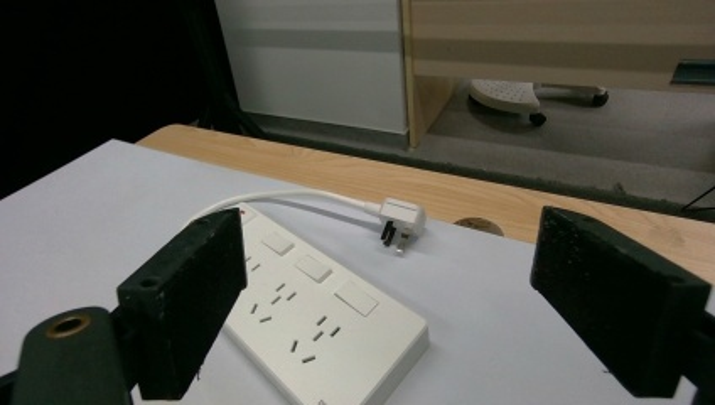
estimated depth of the plug at pixel column 402, row 221 ... 297 millimetres
the spot at pixel column 120, row 216 z-depth ... 404 millimetres
the spot at pixel column 498, row 334 depth from viewpoint ... 243 millimetres
the spot at pixel column 216, row 37 camera depth ... 1566 millimetres
depth of the spot at pixel column 636, row 58 ... 1091 millimetres
Distance (the spot at pixel column 564, row 237, the plug at pixel column 402, row 221) ... 212 millimetres
the spot at pixel column 564, row 237 camera range ... 86 millimetres
farther one between the spot at pixel column 434, row 196 and the spot at pixel column 466, row 48 ... the spot at pixel column 466, row 48
